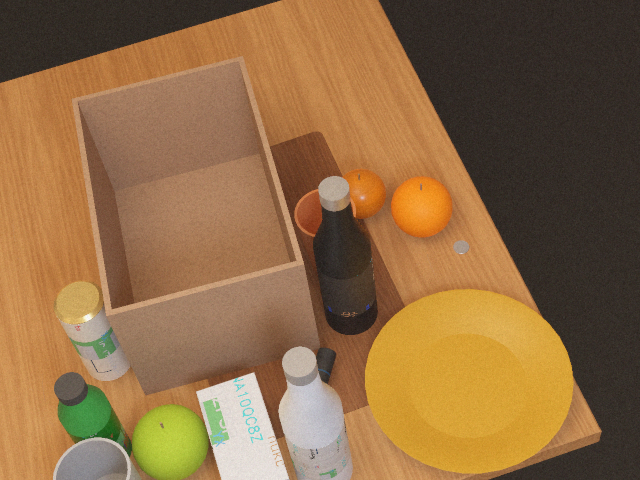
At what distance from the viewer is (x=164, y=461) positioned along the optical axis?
1.108 meters

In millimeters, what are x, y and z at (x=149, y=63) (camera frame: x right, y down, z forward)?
(-233, -242, 1514)

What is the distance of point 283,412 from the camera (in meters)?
1.024

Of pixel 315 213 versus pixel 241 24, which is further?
pixel 241 24

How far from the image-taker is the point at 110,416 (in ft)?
3.641

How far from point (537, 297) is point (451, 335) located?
0.997 m

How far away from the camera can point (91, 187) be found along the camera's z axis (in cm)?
117.6

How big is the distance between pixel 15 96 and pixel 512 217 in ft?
3.747

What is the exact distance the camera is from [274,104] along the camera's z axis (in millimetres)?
1449

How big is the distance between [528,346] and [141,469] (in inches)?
16.95

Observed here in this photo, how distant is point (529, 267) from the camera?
2218 millimetres

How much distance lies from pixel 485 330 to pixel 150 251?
410mm

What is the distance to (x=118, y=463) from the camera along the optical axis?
1.143 metres

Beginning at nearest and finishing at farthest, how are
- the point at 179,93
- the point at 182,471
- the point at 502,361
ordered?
the point at 182,471
the point at 502,361
the point at 179,93

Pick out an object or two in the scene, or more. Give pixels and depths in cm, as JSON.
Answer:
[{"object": "can", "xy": [90, 330], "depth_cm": 114.3}, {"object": "bottle", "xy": [344, 262], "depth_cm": 112.1}]

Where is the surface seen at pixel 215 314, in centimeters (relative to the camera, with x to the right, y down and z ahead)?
(-10.6, 7.6, 112.5)

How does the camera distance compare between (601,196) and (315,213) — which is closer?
(315,213)

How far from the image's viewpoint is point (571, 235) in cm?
225.2
